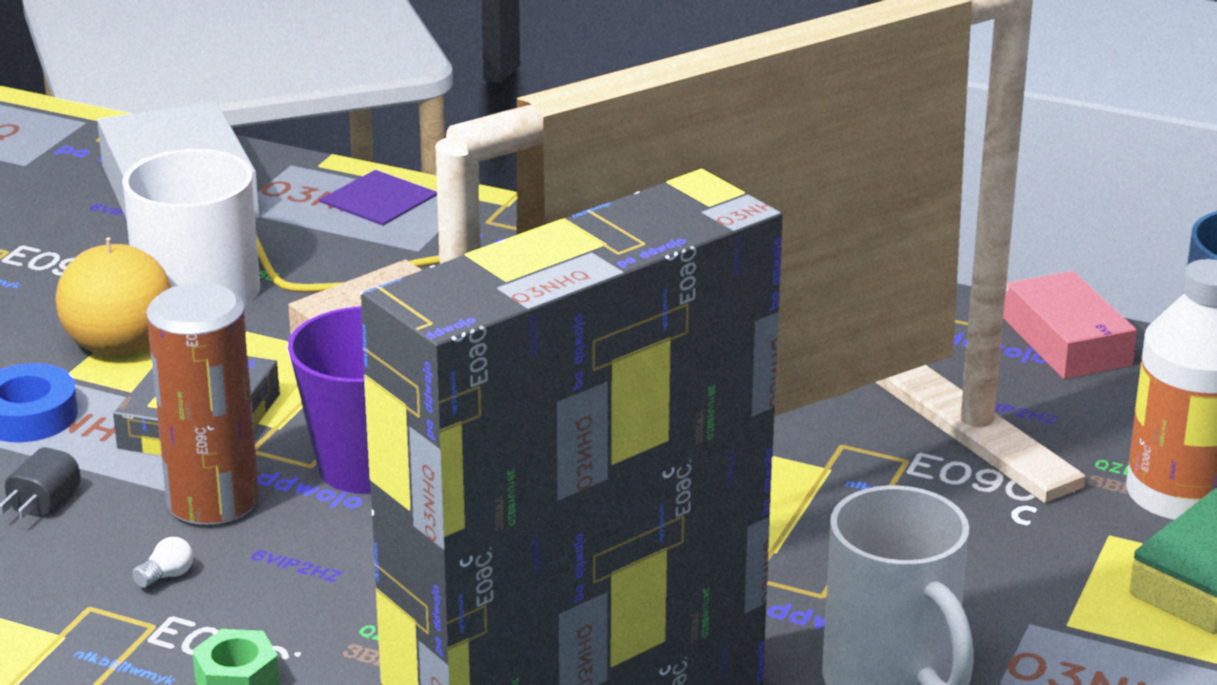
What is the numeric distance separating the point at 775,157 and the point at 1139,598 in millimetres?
320

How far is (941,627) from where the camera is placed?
1293 millimetres

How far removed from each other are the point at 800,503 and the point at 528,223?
0.282 metres

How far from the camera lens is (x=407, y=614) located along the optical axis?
3.837 feet

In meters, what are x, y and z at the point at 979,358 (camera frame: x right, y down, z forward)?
(0.219, 0.009, 1.505)

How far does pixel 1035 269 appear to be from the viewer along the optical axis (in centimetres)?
281.2

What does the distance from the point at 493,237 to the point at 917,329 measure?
411 mm

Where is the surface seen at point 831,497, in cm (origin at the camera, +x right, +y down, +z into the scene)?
(13.0, 9.0, 148.5)

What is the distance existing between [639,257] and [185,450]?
1.309 ft

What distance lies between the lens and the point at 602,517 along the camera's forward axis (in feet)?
3.865

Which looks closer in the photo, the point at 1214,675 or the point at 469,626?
the point at 469,626

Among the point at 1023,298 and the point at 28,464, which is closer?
the point at 28,464

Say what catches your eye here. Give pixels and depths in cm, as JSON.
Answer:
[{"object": "box", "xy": [1070, 324], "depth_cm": 160.3}, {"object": "tile", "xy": [378, 197], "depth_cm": 180.6}]

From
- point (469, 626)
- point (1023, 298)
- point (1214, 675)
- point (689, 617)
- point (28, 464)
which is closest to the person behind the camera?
point (469, 626)

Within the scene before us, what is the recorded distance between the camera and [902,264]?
141.7cm

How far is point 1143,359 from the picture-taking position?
4.756ft

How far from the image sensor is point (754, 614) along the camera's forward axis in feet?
4.200

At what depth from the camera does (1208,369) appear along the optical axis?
1414mm
